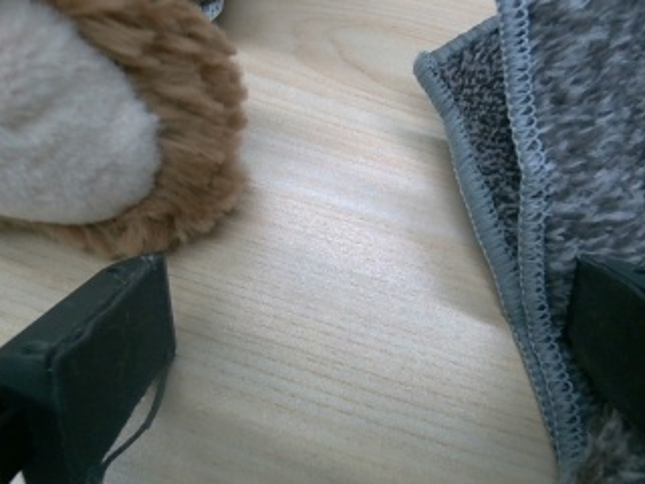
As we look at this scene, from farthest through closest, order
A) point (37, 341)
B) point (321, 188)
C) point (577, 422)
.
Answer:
point (321, 188) > point (577, 422) > point (37, 341)

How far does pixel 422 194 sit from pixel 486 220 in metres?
0.03

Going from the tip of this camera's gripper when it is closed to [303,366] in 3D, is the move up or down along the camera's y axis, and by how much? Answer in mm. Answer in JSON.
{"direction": "down", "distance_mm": 22}

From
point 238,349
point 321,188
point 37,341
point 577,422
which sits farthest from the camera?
point 321,188

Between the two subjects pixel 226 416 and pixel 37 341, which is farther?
pixel 226 416

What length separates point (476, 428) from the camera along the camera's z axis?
94 millimetres

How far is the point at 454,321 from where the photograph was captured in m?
0.10

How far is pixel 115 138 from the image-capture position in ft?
0.30

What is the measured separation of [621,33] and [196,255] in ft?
0.35

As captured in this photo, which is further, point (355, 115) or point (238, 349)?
point (355, 115)

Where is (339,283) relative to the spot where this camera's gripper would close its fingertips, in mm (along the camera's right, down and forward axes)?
(-6, 4, -3)

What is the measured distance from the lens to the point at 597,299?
7.7cm

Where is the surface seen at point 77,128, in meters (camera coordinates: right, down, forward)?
(-0.049, -0.023, 0.089)

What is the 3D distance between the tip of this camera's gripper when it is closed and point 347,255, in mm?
5

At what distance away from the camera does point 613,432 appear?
74 mm

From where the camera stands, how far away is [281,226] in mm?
116

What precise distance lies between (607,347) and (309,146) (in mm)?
89

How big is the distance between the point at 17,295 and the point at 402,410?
94 millimetres

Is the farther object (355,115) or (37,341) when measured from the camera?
(355,115)

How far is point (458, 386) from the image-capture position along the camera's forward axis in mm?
98

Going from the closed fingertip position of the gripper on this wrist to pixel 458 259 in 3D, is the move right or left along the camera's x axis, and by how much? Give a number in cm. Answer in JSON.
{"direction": "right", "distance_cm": 2.4}

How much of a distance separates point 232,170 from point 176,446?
0.06m

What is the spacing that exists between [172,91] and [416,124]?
73 mm

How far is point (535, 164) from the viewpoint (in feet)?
0.29

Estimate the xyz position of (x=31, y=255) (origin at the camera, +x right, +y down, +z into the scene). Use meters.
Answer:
(-0.073, 0.003, 0.111)

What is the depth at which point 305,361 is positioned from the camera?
10.0cm

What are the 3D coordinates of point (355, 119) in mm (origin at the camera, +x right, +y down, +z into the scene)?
(10, -38, 135)
